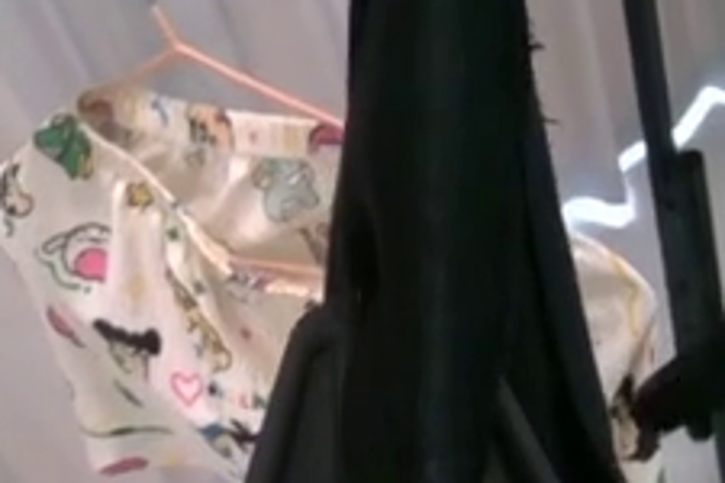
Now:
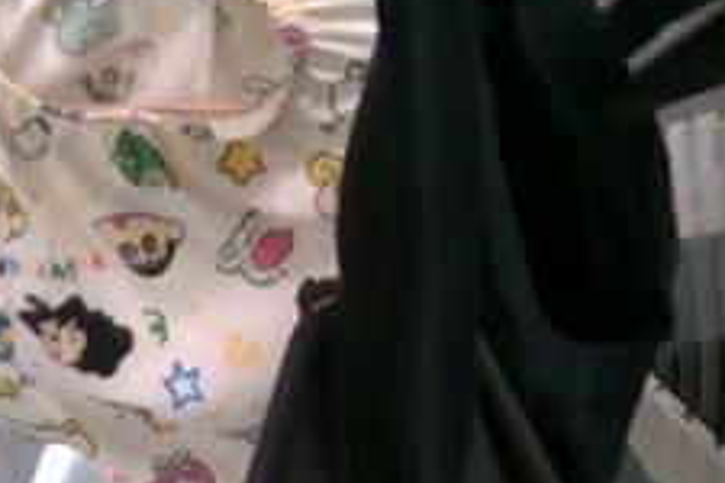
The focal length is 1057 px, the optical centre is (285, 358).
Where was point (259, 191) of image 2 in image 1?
hidden
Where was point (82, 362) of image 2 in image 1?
hidden
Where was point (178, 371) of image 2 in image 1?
out of view
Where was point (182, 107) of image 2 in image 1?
hidden
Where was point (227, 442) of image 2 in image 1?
out of view
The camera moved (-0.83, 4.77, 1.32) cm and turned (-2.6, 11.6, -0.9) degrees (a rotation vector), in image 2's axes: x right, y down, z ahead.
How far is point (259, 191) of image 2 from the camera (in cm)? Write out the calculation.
Match in image 1: hidden, so can't triangulate
Depth: about 53.4 cm
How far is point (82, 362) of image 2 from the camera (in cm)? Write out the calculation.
Match in image 1: hidden, so can't triangulate
Depth: about 61.1 cm
